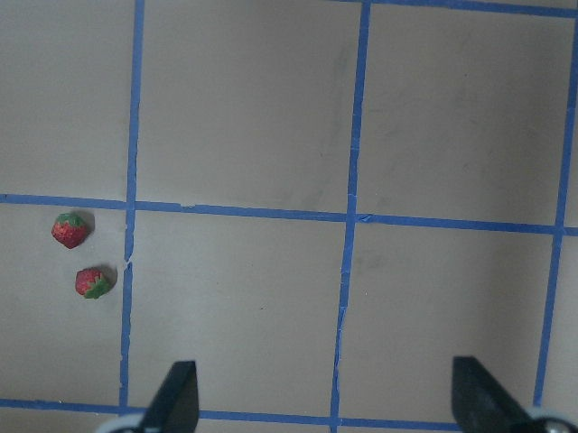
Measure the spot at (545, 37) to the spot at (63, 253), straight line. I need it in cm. Approximately 56.5 centimetres
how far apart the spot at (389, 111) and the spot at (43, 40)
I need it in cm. Approximately 37.0 centimetres
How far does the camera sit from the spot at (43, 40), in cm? Approximately 43.6 centimetres
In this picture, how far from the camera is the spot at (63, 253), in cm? Approximately 45.3 centimetres
